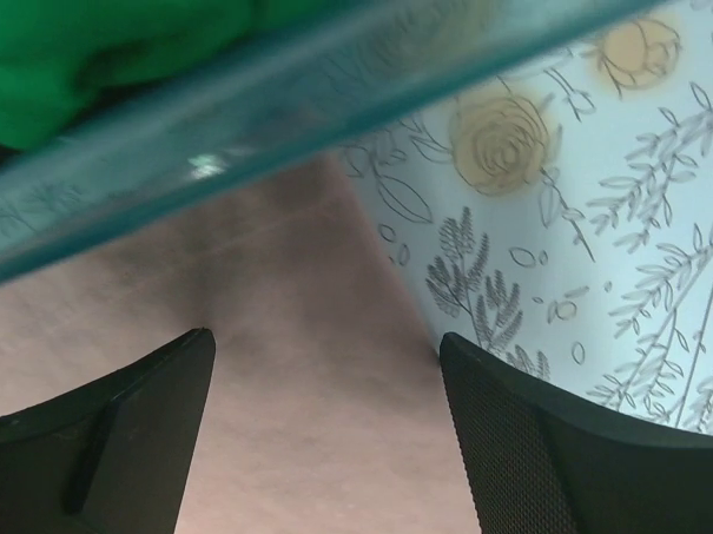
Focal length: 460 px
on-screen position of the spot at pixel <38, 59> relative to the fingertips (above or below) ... above
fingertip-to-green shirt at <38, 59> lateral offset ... left: 3.0 centimeters
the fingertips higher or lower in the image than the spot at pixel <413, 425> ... higher
